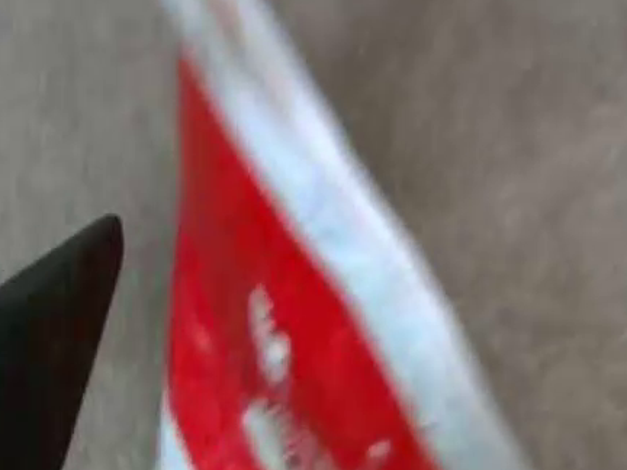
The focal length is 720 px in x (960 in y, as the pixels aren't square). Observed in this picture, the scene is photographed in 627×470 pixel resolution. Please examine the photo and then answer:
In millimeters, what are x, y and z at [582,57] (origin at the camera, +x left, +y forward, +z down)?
(-83, 214, -41)

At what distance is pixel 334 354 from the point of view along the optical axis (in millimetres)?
123

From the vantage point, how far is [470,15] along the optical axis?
0.217 metres

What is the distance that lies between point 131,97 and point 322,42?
0.057 meters

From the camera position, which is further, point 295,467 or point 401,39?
point 401,39

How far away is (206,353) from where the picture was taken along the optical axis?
6.37 inches

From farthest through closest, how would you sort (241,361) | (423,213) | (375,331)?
1. (423,213)
2. (241,361)
3. (375,331)

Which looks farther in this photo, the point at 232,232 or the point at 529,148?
the point at 529,148

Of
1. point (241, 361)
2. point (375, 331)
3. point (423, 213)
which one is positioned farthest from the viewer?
point (423, 213)

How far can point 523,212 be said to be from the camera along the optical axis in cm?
20.2

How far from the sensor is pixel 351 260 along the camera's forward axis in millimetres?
115

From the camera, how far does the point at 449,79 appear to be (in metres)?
0.212

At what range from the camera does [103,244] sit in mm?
121

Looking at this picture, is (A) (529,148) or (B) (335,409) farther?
(A) (529,148)

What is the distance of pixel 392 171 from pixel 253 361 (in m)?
0.077

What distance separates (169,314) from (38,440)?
0.093m

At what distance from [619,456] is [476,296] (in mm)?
47

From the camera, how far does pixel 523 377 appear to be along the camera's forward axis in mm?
191

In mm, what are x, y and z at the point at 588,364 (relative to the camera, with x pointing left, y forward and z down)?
(-74, 192, 26)

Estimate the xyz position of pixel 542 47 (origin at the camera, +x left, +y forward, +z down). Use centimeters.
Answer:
(-7.1, 21.5, -4.4)

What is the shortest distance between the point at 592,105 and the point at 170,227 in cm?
12.7

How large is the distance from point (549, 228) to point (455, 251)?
1.10 inches

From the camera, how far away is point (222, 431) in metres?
0.162
